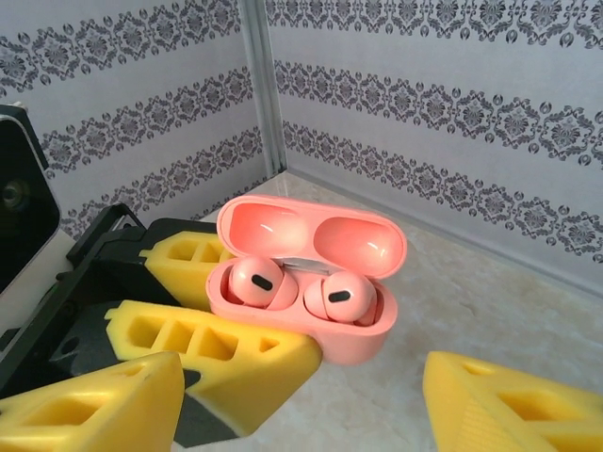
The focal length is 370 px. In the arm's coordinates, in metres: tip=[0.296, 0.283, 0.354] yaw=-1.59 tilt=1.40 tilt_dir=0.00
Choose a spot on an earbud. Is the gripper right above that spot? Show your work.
Earbud: pixel (258, 282)
Spot straight below the gripper: below the image
Offset right in the image ≈ -0.012 m
Offset up in the image ≈ 0.024 m
Image right, in the arm's axes = (cos(yaw), sin(yaw)) = (cos(-1.59), sin(-1.59)) = (-0.019, -1.000)
Image up, in the arm's axes = (-sin(yaw), cos(yaw)) = (1.000, -0.019)
Move = offset right × image right + offset up × image up = -0.012 × (-0.019, -1.000) + 0.024 × (1.000, -0.019) = (0.024, 0.012) m
Target = tip + move = (0.296, 0.283) + (0.024, 0.012) = (0.320, 0.295) m
Distance to move = √(0.024² + 0.012²) = 0.027 m
Lined up (within 0.02 m)? 0.027 ≥ 0.02, so no
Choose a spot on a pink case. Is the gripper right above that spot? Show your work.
Pink case: pixel (361, 242)
Spot straight below the gripper: below the image
Offset right in the image ≈ 0.019 m
Offset up in the image ≈ 0.038 m
Image right, in the arm's axes = (cos(yaw), sin(yaw)) = (cos(-1.59), sin(-1.59)) = (-0.019, -1.000)
Image up, in the arm's axes = (-sin(yaw), cos(yaw)) = (1.000, -0.019)
Move = offset right × image right + offset up × image up = 0.019 × (-0.019, -1.000) + 0.038 × (1.000, -0.019) = (0.038, -0.020) m
Target = tip + move = (0.296, 0.283) + (0.038, -0.020) = (0.334, 0.263) m
Distance to move = √(0.038² + (-0.020)²) = 0.043 m
Lined up (within 0.02 m)? 0.043 ≥ 0.02, so no
